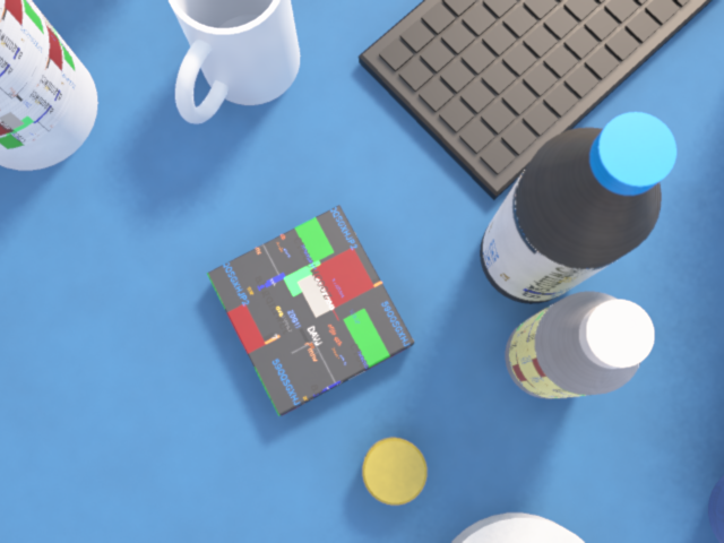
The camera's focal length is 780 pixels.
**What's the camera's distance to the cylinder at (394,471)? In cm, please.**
45.0 centimetres

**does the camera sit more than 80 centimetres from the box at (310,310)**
nope

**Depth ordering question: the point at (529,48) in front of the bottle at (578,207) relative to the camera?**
nope

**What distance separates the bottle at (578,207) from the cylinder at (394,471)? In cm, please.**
19.8 centimetres

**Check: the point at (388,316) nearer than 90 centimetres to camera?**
yep

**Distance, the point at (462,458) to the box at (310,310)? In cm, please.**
13.0 centimetres

